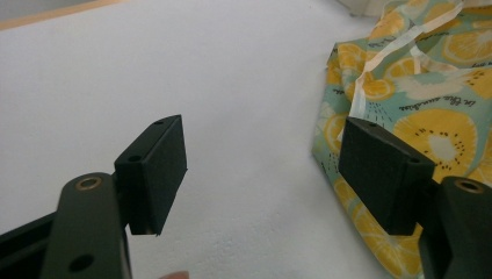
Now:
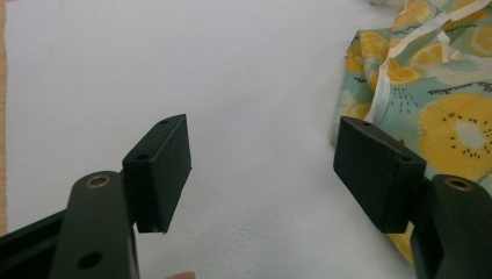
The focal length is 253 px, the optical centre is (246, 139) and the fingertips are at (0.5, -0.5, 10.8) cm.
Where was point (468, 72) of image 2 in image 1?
[436, 85]
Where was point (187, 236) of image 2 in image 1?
[171, 254]
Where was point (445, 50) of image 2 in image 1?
[416, 63]
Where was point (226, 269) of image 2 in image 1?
out of view
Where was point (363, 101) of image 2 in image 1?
[341, 113]
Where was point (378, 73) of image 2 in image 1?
[354, 86]
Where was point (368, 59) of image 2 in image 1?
[345, 71]
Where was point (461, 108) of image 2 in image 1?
[431, 123]
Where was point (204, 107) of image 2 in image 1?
[190, 121]
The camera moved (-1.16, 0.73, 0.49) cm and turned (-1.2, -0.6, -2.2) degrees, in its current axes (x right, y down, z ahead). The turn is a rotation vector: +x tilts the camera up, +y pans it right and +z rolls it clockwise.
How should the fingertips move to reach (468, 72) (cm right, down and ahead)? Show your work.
Match in image 1: (436, 85)
Lens distortion: small
Without the rotation = (436, 85) rotated by (1.2, 0.6, 2.2) degrees = (443, 86)
Parallax in x = 443 − 468 = -25 px
Pixels from centre = 443 − 246 = 197 px
Depth = (focal length × move right − pixels from centre × move ahead) / parallax = (253 × (-1.16) − 197 × 0.49) / (-25) = (-293.48 − 96.53) / (-25) = -390.01 / (-25) = 15.6 cm
Right of the camera ≈ 13.9 cm
Down from the camera ≈ -4.2 cm
Offset = (right, down, depth) − fingertips = (13.9, -4.2, 15.6) − (0.5, -0.5, 10.8) = (13.4, -3.7, 4.8) cm
Between the fingers? no
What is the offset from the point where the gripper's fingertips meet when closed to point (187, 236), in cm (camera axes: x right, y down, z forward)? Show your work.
Match in image 1: (171, 254)
Lens distortion: small
Without the rotation = (171, 254) rotated by (1.2, 0.6, 2.2) degrees = (170, 244)
Parallax in x = 170 − 187 = -17 px
Pixels from centre = 170 − 246 = -76 px
Depth = (focal length × move right − pixels from centre × move ahead) / parallax = (253 × (-1.16) − (-76) × 0.49) / (-17) = (-293.48 − (-37.24)) / (-17) = -256.24 / (-17) = 15.1 cm
Right of the camera = (x − centre x) × depth / focal length = (187 − 246) × 15.1 / 253 = -3.5 cm
Down from the camera = (y − centre y) × depth / focal length = (236 − 139) × 15.1 / 253 = 5.8 cm
Offset = (right, down, depth) − fingertips = (-3.5, 5.8, 15.1) − (0.5, -0.5, 10.8) = (-4.0, 6.3, 4.3) cm
Between the fingers? no
